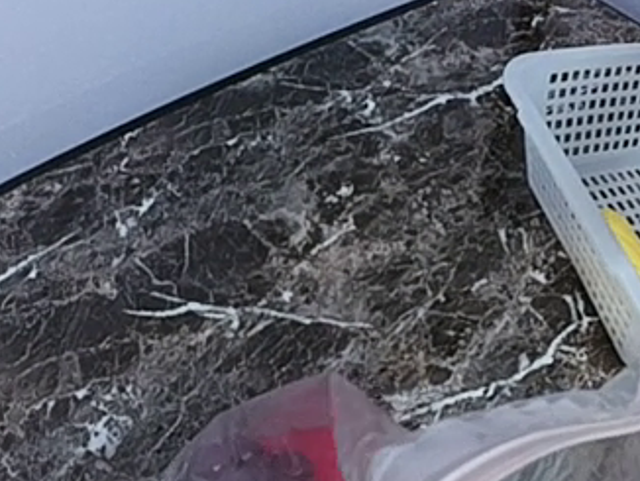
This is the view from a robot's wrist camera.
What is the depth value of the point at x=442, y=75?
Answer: 62.7 centimetres.
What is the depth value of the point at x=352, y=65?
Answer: 63.7 centimetres.
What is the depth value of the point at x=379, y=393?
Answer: 42.0 centimetres.
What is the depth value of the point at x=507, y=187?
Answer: 53.5 centimetres.
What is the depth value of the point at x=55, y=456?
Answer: 38.9 centimetres.
